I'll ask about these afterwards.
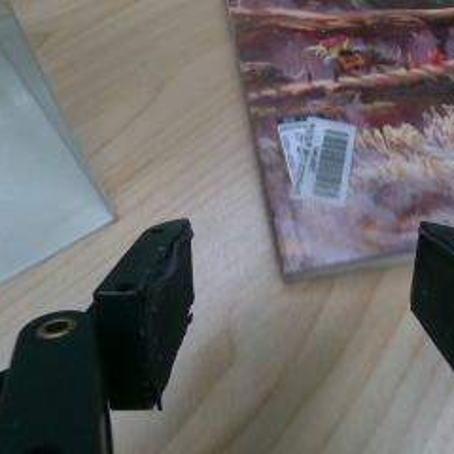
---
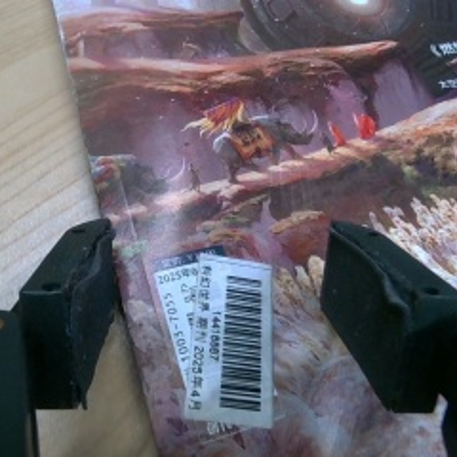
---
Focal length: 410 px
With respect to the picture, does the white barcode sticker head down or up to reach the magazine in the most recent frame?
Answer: up
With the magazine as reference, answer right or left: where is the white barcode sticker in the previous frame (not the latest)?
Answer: left
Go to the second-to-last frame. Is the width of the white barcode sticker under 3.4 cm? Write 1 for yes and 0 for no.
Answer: 1
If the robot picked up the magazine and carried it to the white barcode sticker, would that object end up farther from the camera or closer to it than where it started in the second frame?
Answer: closer
